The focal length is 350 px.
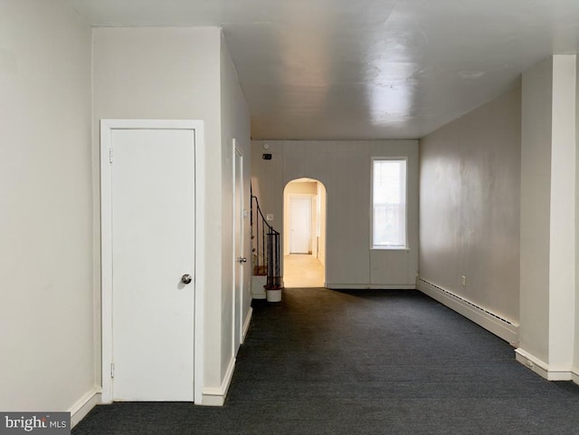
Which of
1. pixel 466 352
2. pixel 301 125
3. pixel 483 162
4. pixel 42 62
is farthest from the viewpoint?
pixel 301 125

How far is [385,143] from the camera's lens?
263 inches

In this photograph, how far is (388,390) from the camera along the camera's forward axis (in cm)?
285

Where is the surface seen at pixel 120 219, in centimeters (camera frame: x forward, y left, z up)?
(259, 124, -2)

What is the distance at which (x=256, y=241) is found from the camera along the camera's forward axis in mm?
6539

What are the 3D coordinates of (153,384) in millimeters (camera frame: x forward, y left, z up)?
(2604, 1008, -1235)

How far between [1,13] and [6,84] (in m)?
0.34

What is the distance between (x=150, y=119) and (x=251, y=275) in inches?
148

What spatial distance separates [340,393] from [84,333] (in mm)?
1959

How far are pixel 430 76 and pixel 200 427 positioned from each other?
3.64 meters

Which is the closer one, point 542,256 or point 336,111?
point 542,256

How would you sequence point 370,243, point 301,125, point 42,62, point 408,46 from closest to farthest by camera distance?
point 42,62
point 408,46
point 301,125
point 370,243

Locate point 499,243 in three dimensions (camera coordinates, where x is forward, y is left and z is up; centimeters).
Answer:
(415, -248, -30)

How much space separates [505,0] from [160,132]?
2.46 m

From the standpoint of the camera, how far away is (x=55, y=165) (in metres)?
2.15

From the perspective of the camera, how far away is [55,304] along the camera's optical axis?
2.15m

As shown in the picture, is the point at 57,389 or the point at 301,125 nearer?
the point at 57,389

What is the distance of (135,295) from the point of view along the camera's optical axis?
8.53 ft

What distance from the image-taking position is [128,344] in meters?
2.60

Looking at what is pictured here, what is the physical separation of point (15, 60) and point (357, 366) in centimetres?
336

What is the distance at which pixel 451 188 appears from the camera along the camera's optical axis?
5336mm

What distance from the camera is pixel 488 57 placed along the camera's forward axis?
309 cm

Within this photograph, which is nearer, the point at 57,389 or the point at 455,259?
the point at 57,389
